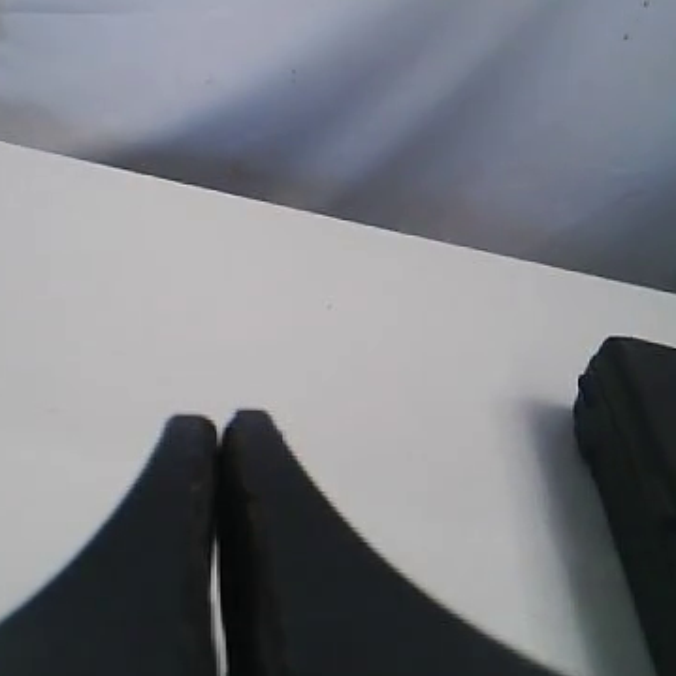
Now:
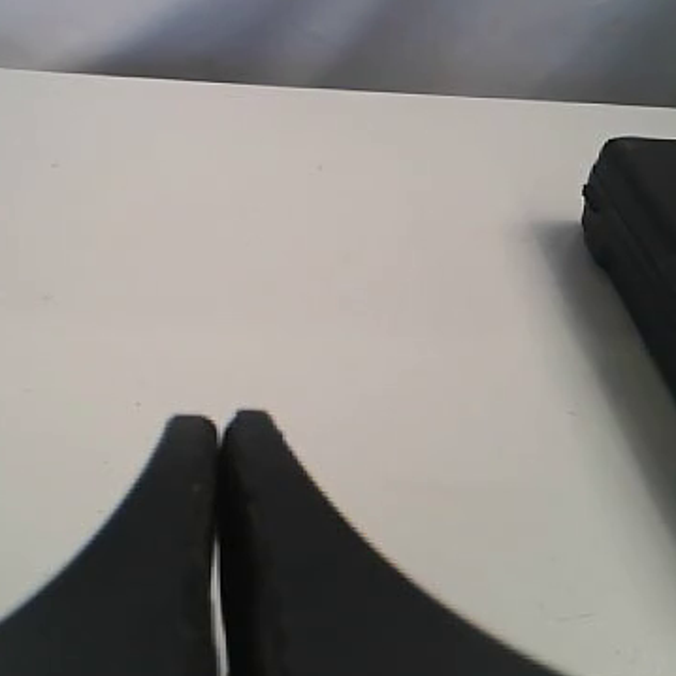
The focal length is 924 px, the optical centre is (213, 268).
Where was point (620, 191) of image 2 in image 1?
[614, 394]
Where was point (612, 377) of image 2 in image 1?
[583, 585]
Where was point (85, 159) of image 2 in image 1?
[105, 262]
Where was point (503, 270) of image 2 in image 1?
[492, 449]
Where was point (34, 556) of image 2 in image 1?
out of view
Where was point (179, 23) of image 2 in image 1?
[213, 124]
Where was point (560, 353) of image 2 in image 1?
[535, 550]
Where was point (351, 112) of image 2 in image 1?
[366, 250]
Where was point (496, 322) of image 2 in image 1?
[478, 506]
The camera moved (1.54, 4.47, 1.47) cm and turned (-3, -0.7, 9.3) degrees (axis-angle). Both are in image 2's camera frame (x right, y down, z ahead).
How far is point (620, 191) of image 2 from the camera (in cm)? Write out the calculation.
In image 1: (614, 394)
Lens distortion: small
Without the rotation = (614, 394) rotated by (3, 0.7, -9.3) degrees = (637, 278)
Disparity in y = 278 - 191 = 87 px
Pixels from centre = 278 - 268 = 10 px
Depth = (focal length * move down - pixels from centre * move ahead) / disparity = (924 * 4.47 - 10 * 1.47) / 87 = (4130.28 - 14.7) / 87 = 4115.58 / 87 = 47.3 cm
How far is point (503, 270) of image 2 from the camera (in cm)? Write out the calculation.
In image 1: (492, 449)
Lens distortion: small
Without the rotation = (492, 449) rotated by (3, 0.7, -9.3) degrees = (524, 352)
Disparity in y = 352 - 270 = 82 px
Pixels from centre = 352 - 268 = 84 px
Depth = (focal length * move down - pixels from centre * move ahead) / disparity = (924 * 4.47 - 84 * 1.47) / 82 = (4130.28 - 123.48) / 82 = 4006.8 / 82 = 48.9 cm
